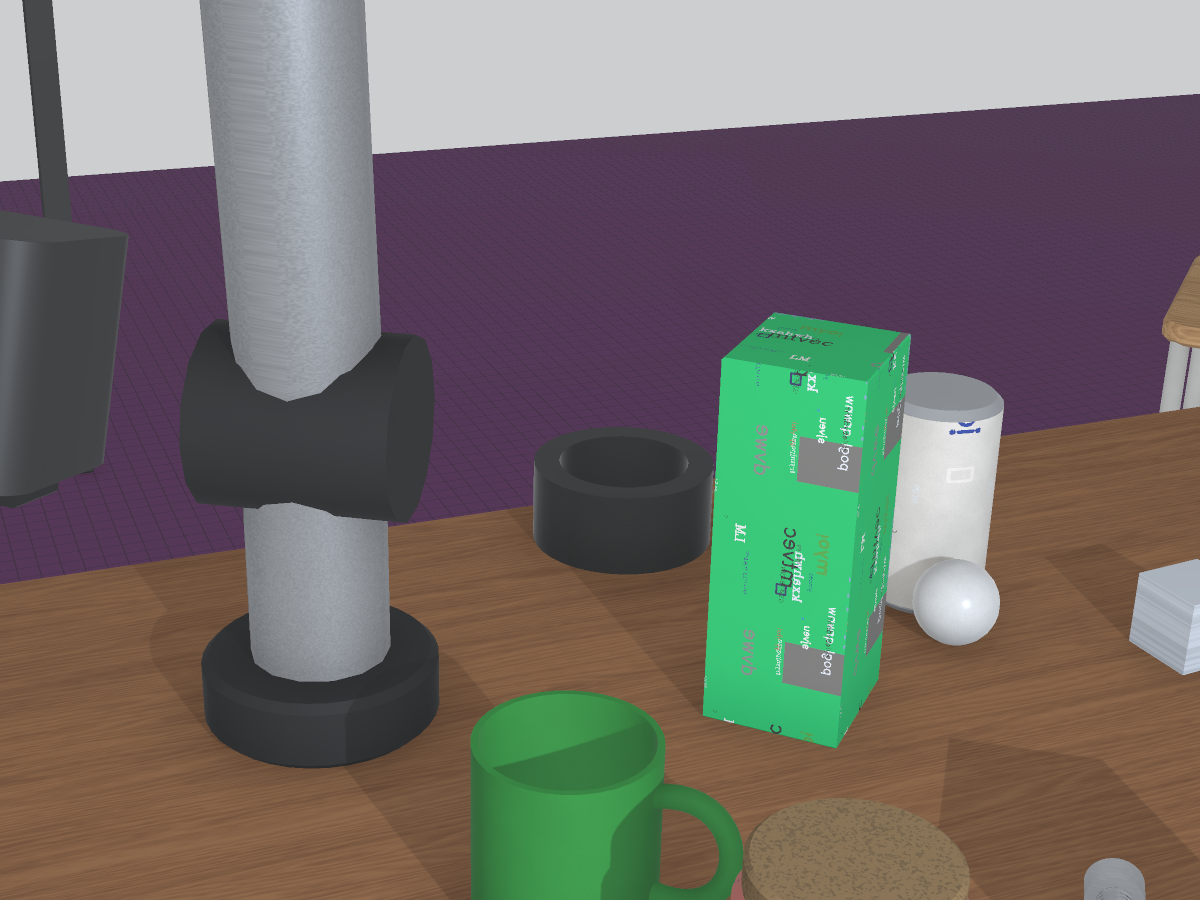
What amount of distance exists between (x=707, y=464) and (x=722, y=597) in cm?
20.9

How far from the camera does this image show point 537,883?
28.53 inches

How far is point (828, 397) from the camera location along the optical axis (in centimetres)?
83.2

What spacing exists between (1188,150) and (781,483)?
16.782ft

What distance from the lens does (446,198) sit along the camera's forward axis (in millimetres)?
4894

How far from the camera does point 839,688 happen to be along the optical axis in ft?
2.90

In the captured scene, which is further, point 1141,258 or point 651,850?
point 1141,258

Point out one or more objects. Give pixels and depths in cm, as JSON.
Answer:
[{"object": "box", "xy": [803, 524], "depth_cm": 86.0}, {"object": "can", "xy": [943, 478], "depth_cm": 98.9}]

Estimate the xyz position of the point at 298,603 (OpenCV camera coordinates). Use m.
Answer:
(-0.140, 0.071, 0.858)

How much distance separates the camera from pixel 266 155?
2.505 ft

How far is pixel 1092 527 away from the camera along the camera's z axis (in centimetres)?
113.7

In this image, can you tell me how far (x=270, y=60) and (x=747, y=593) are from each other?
1.095 feet

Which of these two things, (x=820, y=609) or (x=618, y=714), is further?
(x=820, y=609)

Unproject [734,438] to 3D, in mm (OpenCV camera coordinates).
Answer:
(62, -5, 859)

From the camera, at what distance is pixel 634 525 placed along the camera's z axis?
1.05 meters

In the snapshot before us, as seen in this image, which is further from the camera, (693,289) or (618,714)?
(693,289)

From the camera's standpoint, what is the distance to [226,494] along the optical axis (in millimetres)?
840

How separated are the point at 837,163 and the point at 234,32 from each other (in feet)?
15.49
